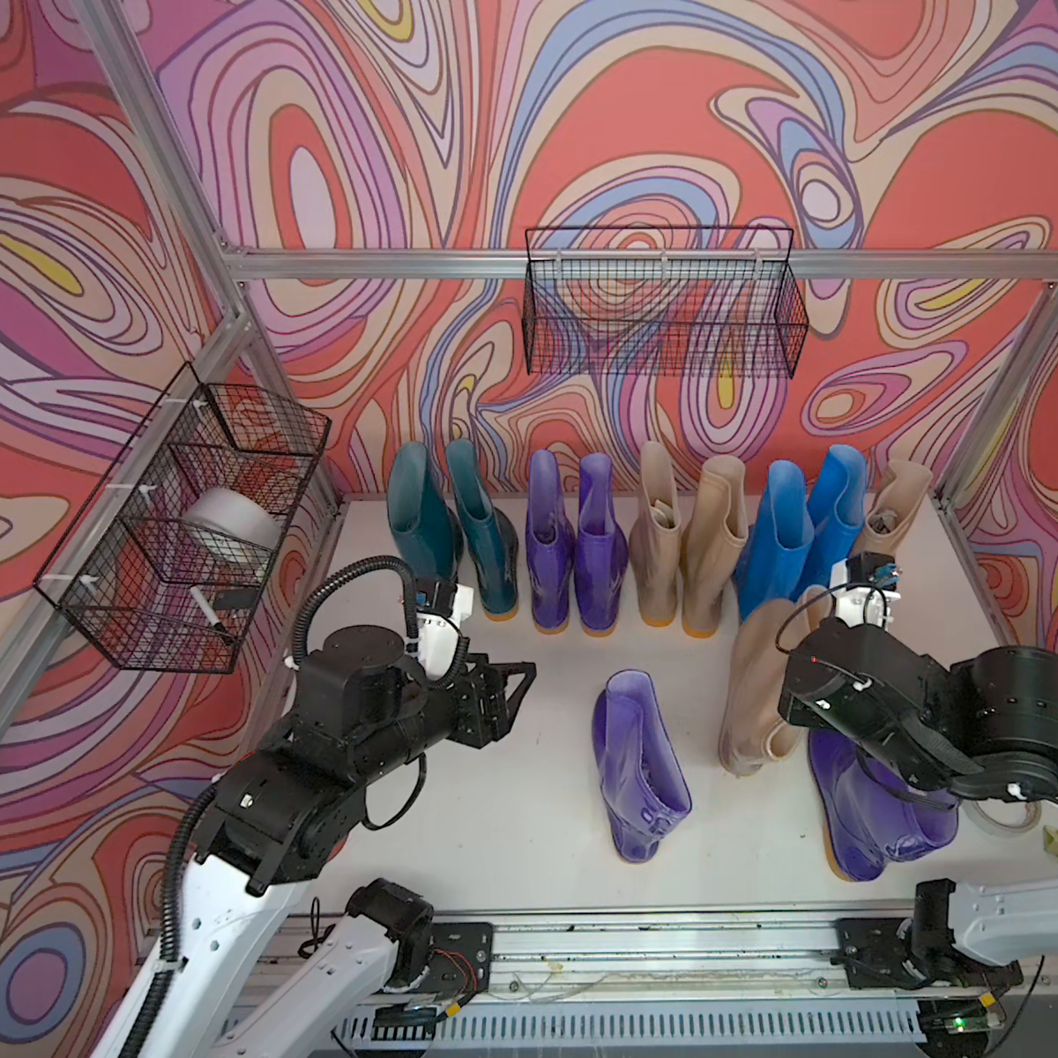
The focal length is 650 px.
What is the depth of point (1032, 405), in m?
1.04
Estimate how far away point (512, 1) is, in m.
0.72
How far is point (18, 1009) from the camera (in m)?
0.60
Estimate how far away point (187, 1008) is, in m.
0.39
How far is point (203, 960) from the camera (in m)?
0.40
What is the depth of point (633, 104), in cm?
79.1
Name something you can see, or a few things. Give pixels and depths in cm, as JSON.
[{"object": "white tape roll in basket", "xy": [228, 511], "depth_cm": 74.9}]
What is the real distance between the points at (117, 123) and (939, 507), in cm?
135.8
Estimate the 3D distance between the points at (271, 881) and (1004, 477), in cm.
117.8
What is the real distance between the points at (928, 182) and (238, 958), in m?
1.07
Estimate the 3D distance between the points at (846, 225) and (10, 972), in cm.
125.9
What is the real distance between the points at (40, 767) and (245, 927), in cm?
40.4
